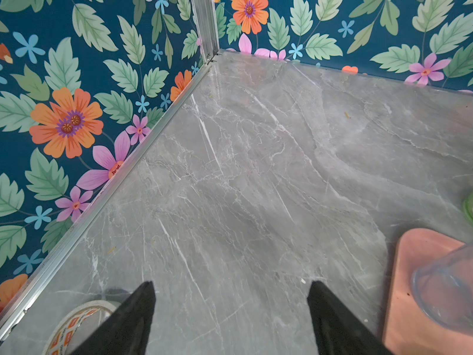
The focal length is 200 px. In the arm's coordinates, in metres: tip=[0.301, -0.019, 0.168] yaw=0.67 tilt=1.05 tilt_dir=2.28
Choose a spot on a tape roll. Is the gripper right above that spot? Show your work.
Tape roll: at (60, 339)
Where the gripper would land: (240, 309)
Error right in the picture ≈ -0.196 m
Error up in the picture ≈ -0.025 m
Picture right, in the arm's axes = (cos(yaw), sin(yaw)) = (cos(0.67), sin(0.67)) = (0.784, 0.621)
Picture up, in the arm's axes = (-sin(yaw), cos(yaw)) = (-0.621, 0.784)
Move = error right × picture right + error up × picture up = -0.196 × (0.784, 0.621) + (-0.025) × (-0.621, 0.784) = (-0.138, -0.141) m
New position = tip + move = (0.301, -0.019) + (-0.138, -0.141) = (0.163, -0.160) m
Distance to move = √((-0.138)² + (-0.141)²) = 0.197 m
Lined up (within 0.02 m)? 0.197 ≥ 0.02, so no
